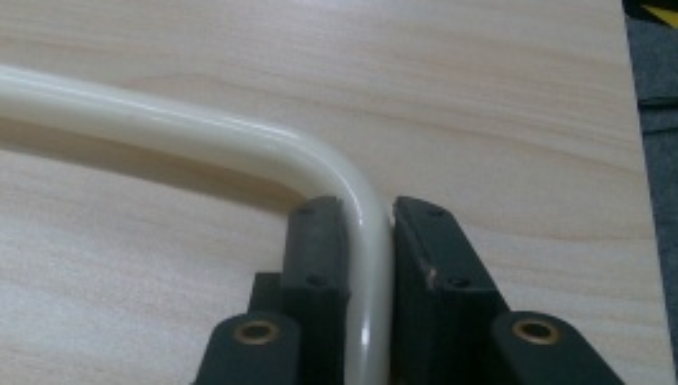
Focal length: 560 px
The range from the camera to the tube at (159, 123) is 11.0 centimetres.
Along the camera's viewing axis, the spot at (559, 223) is 12.9 centimetres out.
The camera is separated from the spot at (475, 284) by 7.5 centimetres.
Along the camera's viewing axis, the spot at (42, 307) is 10.6 centimetres out.
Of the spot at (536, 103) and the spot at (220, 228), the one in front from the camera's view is the spot at (220, 228).
